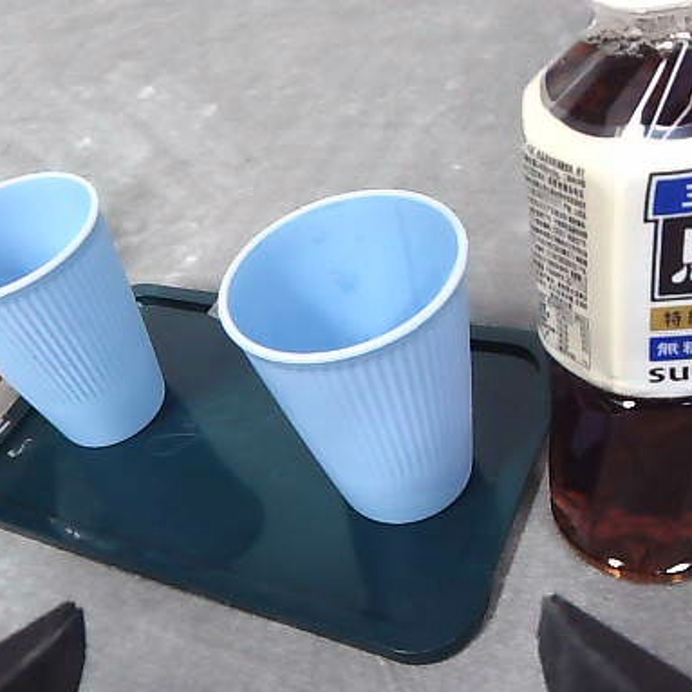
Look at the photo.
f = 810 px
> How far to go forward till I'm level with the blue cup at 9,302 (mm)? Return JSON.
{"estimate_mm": 203}
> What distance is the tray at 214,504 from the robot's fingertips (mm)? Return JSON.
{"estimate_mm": 231}
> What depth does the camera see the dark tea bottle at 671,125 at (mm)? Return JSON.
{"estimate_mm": 164}
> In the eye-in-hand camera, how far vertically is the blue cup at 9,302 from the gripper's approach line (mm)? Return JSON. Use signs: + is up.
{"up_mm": 5}
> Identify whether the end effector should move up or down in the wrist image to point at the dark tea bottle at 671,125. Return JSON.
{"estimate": "up"}
